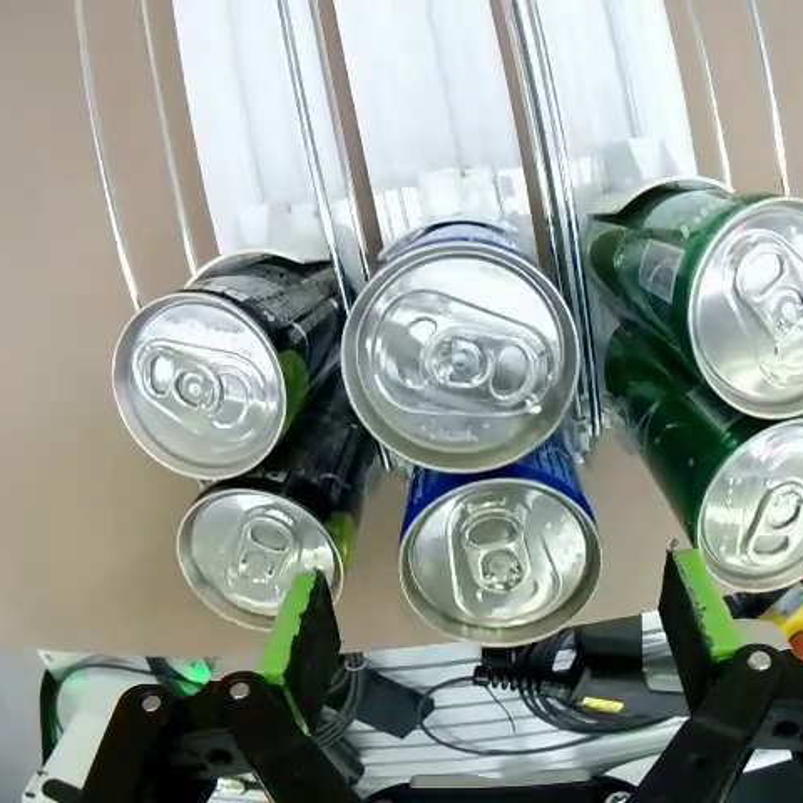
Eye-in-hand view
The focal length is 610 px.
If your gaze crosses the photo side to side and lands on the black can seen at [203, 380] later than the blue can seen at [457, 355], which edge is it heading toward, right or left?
Left.
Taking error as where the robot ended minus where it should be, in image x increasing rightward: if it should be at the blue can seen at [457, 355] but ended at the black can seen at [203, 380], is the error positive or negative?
Negative.
